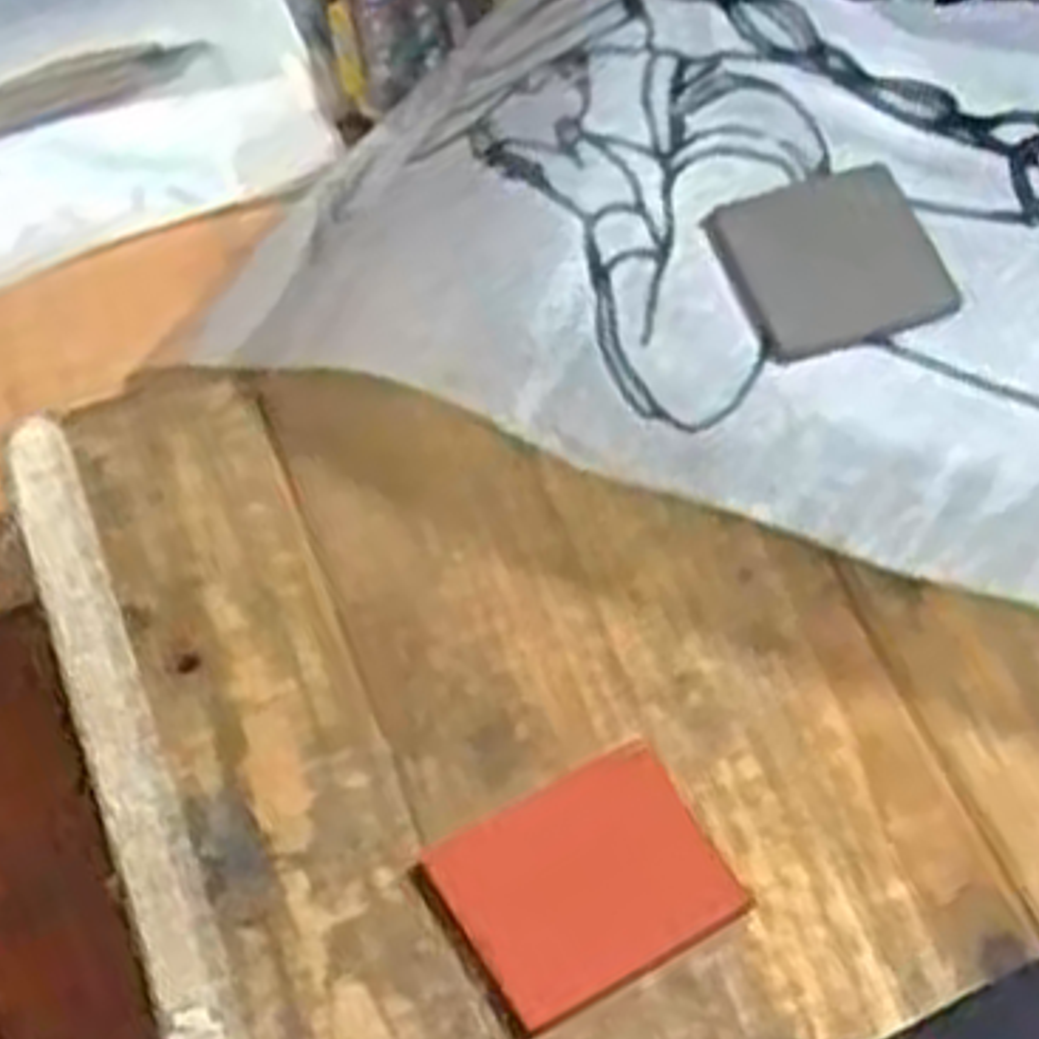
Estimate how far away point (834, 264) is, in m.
0.793
